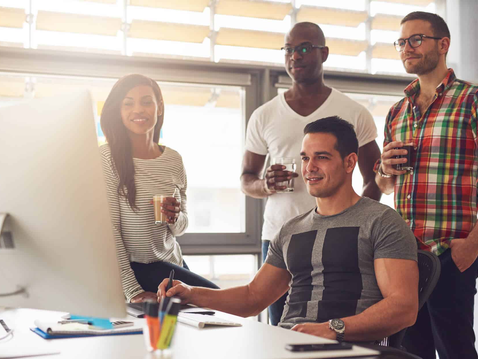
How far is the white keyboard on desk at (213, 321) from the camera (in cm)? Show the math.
Edges: (177, 318), (241, 325)
Real size across the line of sight ≈ 16.1 cm
Size in the image = √((241 − 177)² + (325 − 318)²) = 64 px
Focal length ≈ 540 px
Distance from the camera = focal length × real size / size in the image = 540 × 16.1 / 64 = 135.8 cm
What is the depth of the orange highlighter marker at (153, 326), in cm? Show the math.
Edges: (151, 300), (153, 351)
Real size across the line of sight ≈ 8.7 cm
Size in the image = √((153 − 151)² + (351 − 300)²) = 51 px
Distance from the camera = focal length × real size / size in the image = 540 × 8.7 / 51 = 92.1 cm
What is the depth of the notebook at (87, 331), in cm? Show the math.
Edges: (30, 329), (142, 329)
Real size across the line of sight ≈ 25.4 cm
Size in the image = 142 − 30 = 112 px
Distance from the camera = focal length × real size / size in the image = 540 × 25.4 / 112 = 122.5 cm
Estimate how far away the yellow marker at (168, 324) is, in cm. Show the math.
Edges: (174, 297), (162, 350)
Real size across the line of sight ≈ 9.3 cm
Size in the image = √((174 − 162)² + (350 − 297)²) = 54 px
Distance from the camera = focal length × real size / size in the image = 540 × 9.3 / 54 = 93.0 cm
